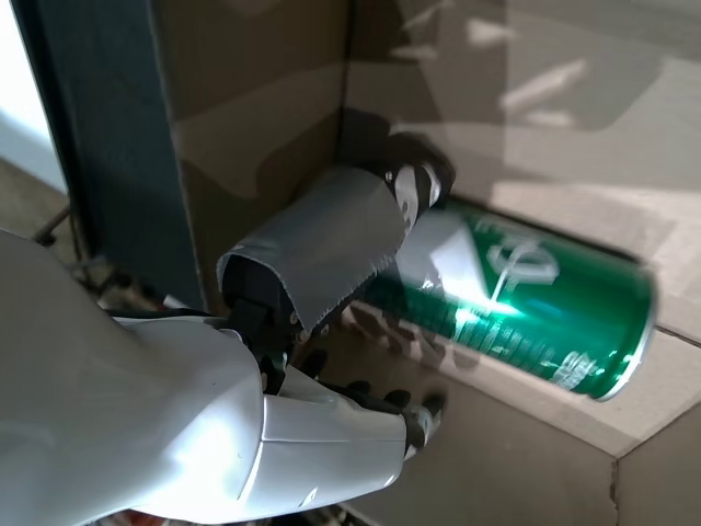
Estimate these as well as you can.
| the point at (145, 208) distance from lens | 29.7 centimeters |
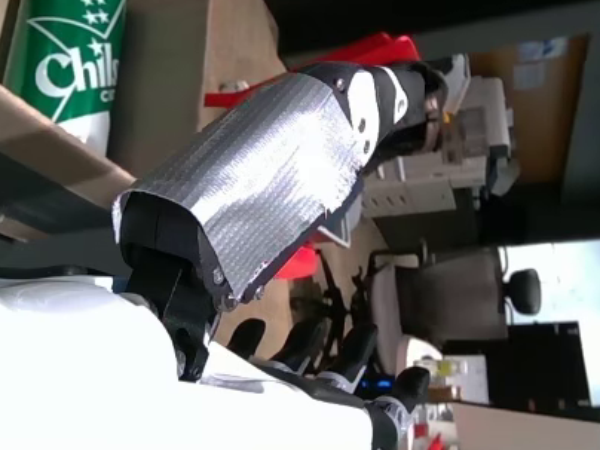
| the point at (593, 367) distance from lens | 464.4 centimeters |
